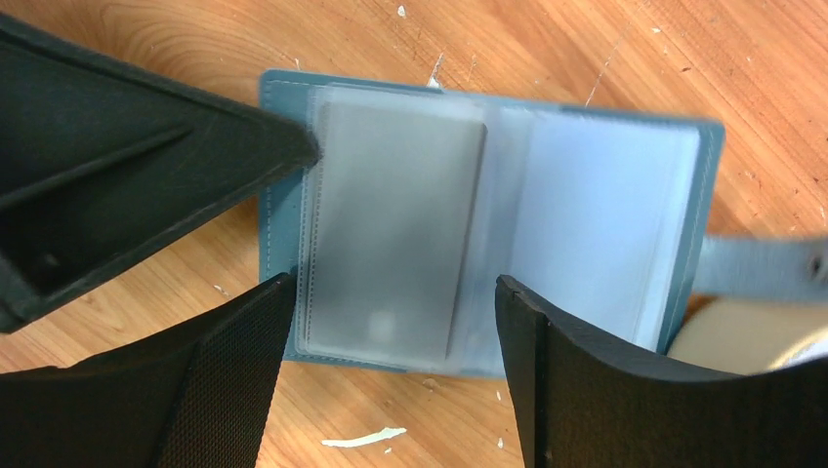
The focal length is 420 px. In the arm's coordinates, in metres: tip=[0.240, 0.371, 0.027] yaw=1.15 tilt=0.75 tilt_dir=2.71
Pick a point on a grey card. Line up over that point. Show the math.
Grey card: at (391, 229)
Spot straight below the gripper: (393, 284)
Error right in the picture ≈ 0.000 m
Error up in the picture ≈ 0.021 m
Picture right, in the arm's axes = (cos(yaw), sin(yaw)) = (cos(1.15), sin(1.15)) = (0.408, 0.913)
Picture up, in the arm's axes = (-sin(yaw), cos(yaw)) = (-0.913, 0.408)
Move = error right × picture right + error up × picture up = 0.000 × (0.408, 0.913) + 0.021 × (-0.913, 0.408) = (-0.019, 0.009) m
New position = tip + move = (0.240, 0.371) + (-0.019, 0.009) = (0.221, 0.380) m
Distance to move = √((-0.019)² + 0.009²) = 0.021 m
Already lined up (within 0.02 m)? 0.021 ≥ 0.02, so no
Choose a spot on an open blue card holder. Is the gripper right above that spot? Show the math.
Open blue card holder: at (586, 195)
Spot straight below the gripper: (393, 284)
Error right in the picture ≈ 0.069 m
Error up in the picture ≈ 0.033 m
Picture right, in the arm's axes = (cos(yaw), sin(yaw)) = (cos(1.15), sin(1.15)) = (0.408, 0.913)
Picture up, in the arm's axes = (-sin(yaw), cos(yaw)) = (-0.913, 0.408)
Move = error right × picture right + error up × picture up = 0.069 × (0.408, 0.913) + 0.033 × (-0.913, 0.408) = (-0.002, 0.076) m
New position = tip + move = (0.240, 0.371) + (-0.002, 0.076) = (0.238, 0.447) m
Distance to move = √((-0.002)² + 0.076²) = 0.076 m
Lined up (within 0.02 m)? 0.076 ≥ 0.02, so no
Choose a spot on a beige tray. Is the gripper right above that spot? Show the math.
Beige tray: at (732, 336)
Spot straight below the gripper: (393, 284)
Error right in the picture ≈ 0.117 m
Error up in the picture ≈ -0.016 m
Picture right, in the arm's axes = (cos(yaw), sin(yaw)) = (cos(1.15), sin(1.15)) = (0.408, 0.913)
Picture up, in the arm's axes = (-sin(yaw), cos(yaw)) = (-0.913, 0.408)
Move = error right × picture right + error up × picture up = 0.117 × (0.408, 0.913) + (-0.016) × (-0.913, 0.408) = (0.062, 0.100) m
New position = tip + move = (0.240, 0.371) + (0.062, 0.100) = (0.302, 0.471) m
Distance to move = √(0.062² + 0.100²) = 0.118 m
Lined up (within 0.02 m)? 0.118 ≥ 0.02, so no
